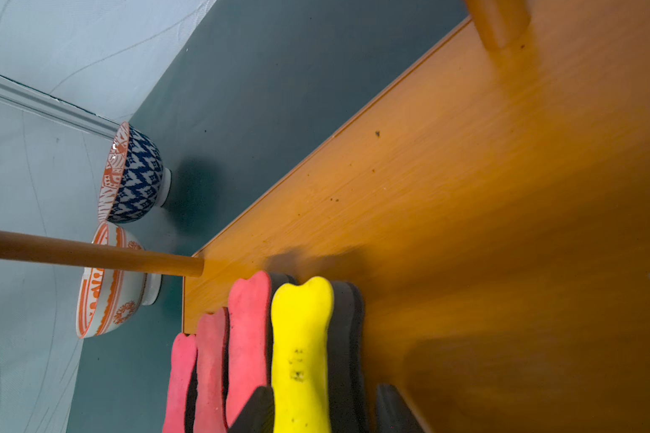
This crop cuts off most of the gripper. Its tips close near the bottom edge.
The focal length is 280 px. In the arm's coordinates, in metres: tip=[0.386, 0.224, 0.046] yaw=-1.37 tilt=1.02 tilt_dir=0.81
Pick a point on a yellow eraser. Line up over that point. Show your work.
Yellow eraser: at (305, 370)
Spot straight below the gripper: (330, 409)
Gap right in the picture ≈ -0.009 m
Gap up in the picture ≈ 0.011 m
Picture right, in the arm's axes = (cos(yaw), sin(yaw)) = (cos(-1.37), sin(-1.37)) = (0.199, -0.980)
Picture up, in the arm's axes = (-sin(yaw), cos(yaw)) = (0.980, 0.199)
Move = gap right * picture right + gap up * picture up = -0.009 * (0.199, -0.980) + 0.011 * (0.980, 0.199) = (0.009, 0.011) m
New position = tip + move = (0.386, 0.224) + (0.009, 0.011) = (0.395, 0.235) m
Distance to move = sqrt(0.009^2 + 0.011^2) = 0.014 m
Lined up to begin with (within 0.02 m)? 0.014 < 0.02, so yes
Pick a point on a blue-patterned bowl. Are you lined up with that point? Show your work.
Blue-patterned bowl: at (134, 172)
Spot straight below the gripper: (330, 409)
Gap right in the picture ≈ -0.253 m
Gap up in the picture ≈ 0.181 m
Picture right, in the arm's axes = (cos(yaw), sin(yaw)) = (cos(-1.37), sin(-1.37)) = (0.199, -0.980)
Picture up, in the arm's axes = (-sin(yaw), cos(yaw)) = (0.980, 0.199)
Move = gap right * picture right + gap up * picture up = -0.253 * (0.199, -0.980) + 0.181 * (0.980, 0.199) = (0.127, 0.284) m
New position = tip + move = (0.386, 0.224) + (0.127, 0.284) = (0.513, 0.508) m
Distance to move = sqrt(0.127^2 + 0.284^2) = 0.311 m
Lined up (within 0.02 m)? 0.311 >= 0.02, so no
